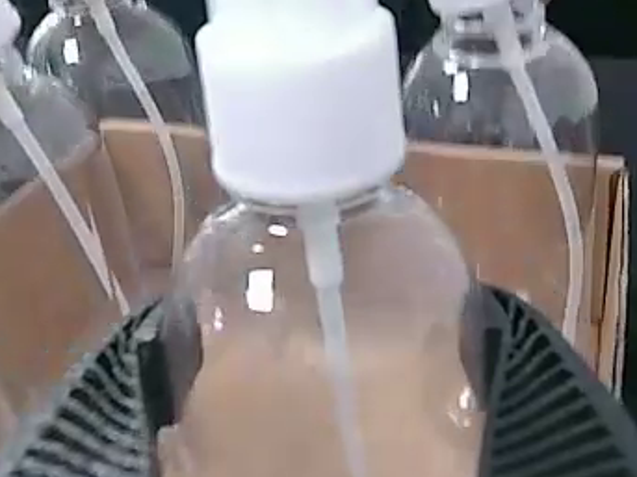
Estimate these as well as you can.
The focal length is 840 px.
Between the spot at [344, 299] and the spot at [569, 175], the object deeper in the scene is the spot at [569, 175].
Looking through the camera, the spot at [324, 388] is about 4.4 inches away.
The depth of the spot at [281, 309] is 4.3 inches.
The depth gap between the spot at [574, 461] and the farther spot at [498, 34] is 2.2 inches.
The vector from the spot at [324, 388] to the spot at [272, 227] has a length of 0.9 inches.
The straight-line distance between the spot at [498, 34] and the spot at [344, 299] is 2.6 inches.
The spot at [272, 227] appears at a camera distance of 4.2 inches.
